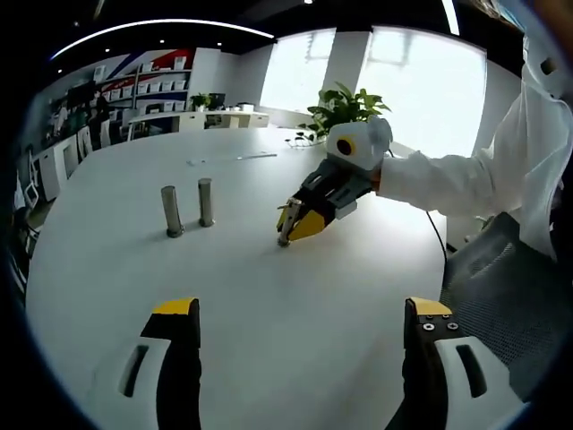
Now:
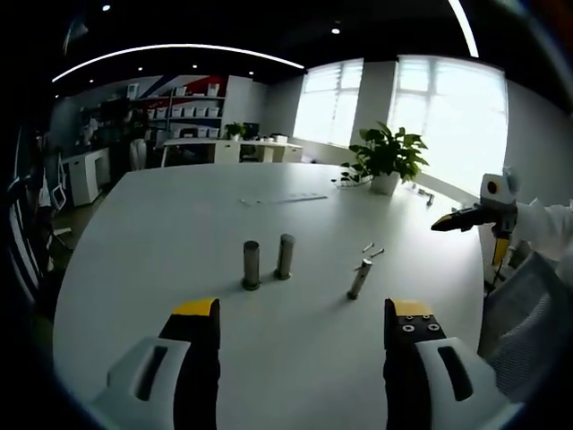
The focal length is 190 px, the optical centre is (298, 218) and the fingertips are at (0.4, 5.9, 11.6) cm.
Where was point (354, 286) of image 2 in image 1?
[280, 228]
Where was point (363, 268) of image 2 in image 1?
[289, 208]
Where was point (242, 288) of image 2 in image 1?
[166, 236]
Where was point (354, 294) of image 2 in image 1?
[284, 241]
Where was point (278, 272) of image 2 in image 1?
[202, 220]
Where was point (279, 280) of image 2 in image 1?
[203, 227]
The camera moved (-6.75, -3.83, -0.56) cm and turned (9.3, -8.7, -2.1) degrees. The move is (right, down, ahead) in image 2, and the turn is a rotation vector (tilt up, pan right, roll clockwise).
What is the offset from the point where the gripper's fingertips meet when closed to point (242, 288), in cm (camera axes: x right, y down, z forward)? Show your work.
Same point in image 1: (166, 236)
Lens distortion: too large to triangulate
Depth by eye ≈ 23.1 cm
Right of the camera ≈ -7.5 cm
Down from the camera ≈ 9.2 cm
Offset = (right, down, depth) - fingertips = (-7.5, 9.2, 23.1) - (0.4, 5.9, 11.6) = (-7.9, 3.3, 11.5) cm
Is that point where the fingertips would close? no
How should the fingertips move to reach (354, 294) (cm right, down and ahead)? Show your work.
Same point in image 1: (284, 241)
Lens distortion: too large to triangulate
Depth by eye ≈ 24.1 cm
Right of the camera ≈ 7.7 cm
Down from the camera ≈ 10.4 cm
Offset = (right, down, depth) - fingertips = (7.7, 10.4, 24.1) - (0.4, 5.9, 11.6) = (7.3, 4.5, 12.5) cm
Is that point where the fingertips would close? no
